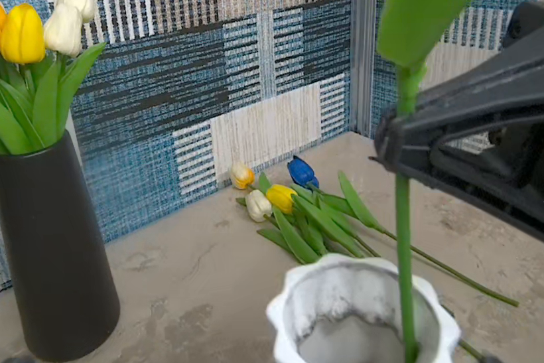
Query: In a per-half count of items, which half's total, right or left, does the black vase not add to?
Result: right
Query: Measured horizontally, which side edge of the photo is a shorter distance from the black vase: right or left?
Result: left
